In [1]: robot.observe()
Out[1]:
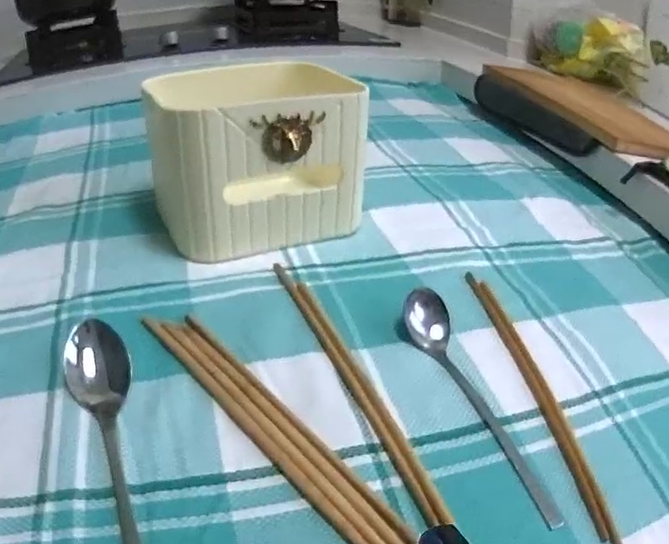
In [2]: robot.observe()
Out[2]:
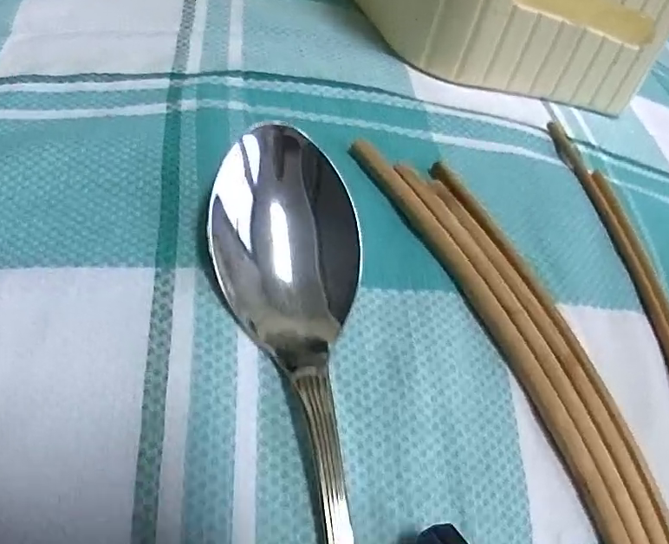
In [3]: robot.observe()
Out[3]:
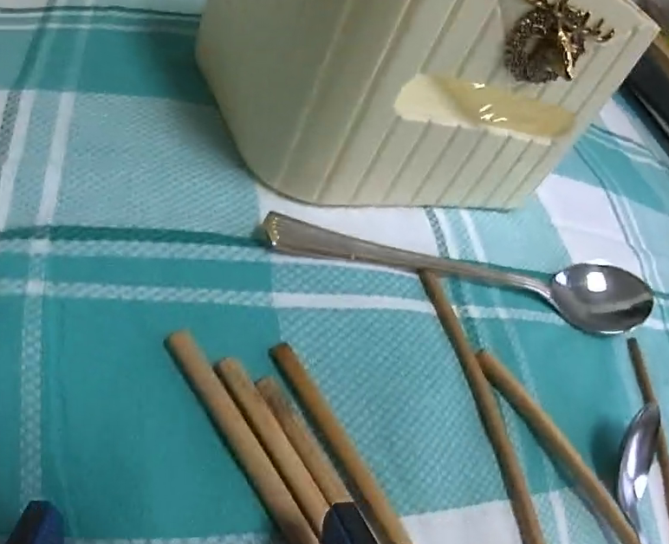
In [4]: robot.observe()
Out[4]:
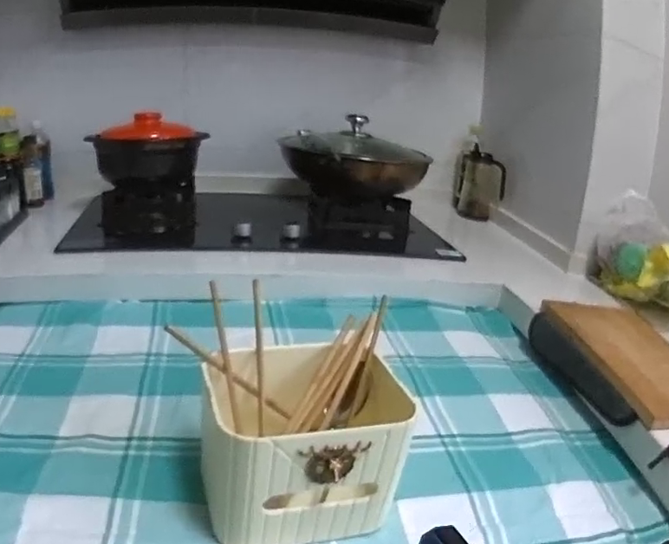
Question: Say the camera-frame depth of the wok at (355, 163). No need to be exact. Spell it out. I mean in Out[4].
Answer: nine hundred seventy millimetres

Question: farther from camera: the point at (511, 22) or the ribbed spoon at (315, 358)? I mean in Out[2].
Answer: the point at (511, 22)

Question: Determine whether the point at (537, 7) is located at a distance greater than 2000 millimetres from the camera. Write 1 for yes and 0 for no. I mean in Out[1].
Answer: 0

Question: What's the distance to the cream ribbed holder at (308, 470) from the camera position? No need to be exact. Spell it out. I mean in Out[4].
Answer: three hundred sixty-seven millimetres

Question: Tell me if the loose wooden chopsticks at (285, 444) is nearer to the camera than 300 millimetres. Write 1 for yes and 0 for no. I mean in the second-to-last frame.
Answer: 1

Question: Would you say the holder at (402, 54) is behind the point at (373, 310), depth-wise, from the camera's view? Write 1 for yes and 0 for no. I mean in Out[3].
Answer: 0

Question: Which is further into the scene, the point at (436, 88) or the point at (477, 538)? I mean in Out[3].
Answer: the point at (436, 88)

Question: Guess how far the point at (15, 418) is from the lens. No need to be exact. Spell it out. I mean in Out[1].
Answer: two hundred fifty-six millimetres

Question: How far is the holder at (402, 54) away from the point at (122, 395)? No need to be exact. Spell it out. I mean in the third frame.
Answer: one hundred twenty-nine millimetres

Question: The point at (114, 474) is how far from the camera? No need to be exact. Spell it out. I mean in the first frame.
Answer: two hundred thirty-two millimetres

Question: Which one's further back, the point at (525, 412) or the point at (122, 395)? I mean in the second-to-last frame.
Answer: the point at (525, 412)

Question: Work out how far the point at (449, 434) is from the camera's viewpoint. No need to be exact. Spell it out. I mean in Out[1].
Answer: two hundred eighty-one millimetres

